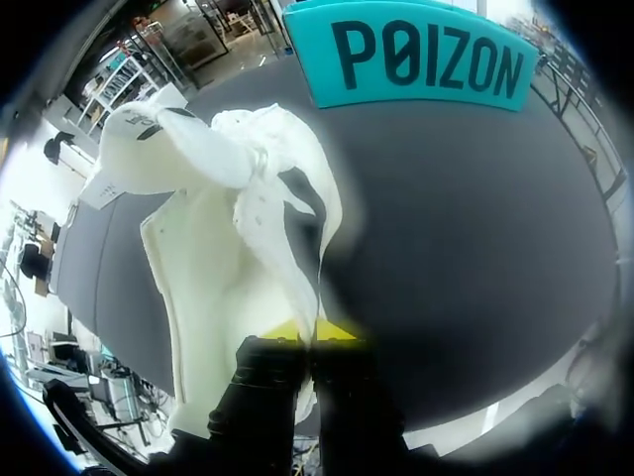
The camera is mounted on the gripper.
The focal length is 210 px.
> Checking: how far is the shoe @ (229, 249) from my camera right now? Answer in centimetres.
It's roughly 17.0 centimetres from the lens.
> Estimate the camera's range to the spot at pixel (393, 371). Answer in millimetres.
It's roughly 138 millimetres from the lens.
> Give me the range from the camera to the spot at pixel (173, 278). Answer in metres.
Depth: 0.164 metres.
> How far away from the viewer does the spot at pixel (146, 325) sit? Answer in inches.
It's roughly 8.6 inches from the lens.
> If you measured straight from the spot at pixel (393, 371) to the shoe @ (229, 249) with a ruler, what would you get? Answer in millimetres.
Estimated: 174 millimetres.
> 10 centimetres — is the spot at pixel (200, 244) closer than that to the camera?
no
